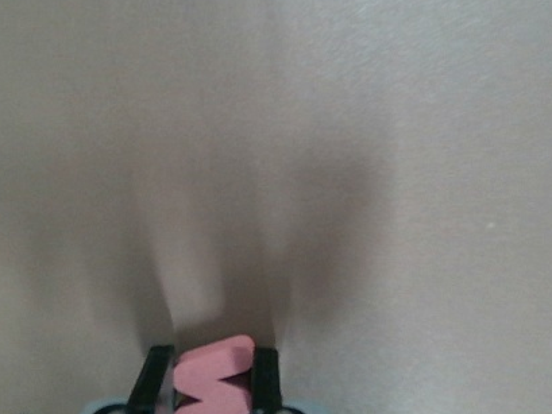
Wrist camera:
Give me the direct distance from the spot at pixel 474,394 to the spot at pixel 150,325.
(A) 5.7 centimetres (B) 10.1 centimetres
B
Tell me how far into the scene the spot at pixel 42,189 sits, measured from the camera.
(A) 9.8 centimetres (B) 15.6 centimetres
B
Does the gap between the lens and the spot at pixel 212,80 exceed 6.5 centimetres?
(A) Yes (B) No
A
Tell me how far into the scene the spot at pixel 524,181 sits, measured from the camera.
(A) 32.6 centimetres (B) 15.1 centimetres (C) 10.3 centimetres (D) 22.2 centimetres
B
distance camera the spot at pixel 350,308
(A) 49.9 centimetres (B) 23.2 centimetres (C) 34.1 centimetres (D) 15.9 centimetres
D
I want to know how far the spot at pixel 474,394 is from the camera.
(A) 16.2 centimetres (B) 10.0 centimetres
A
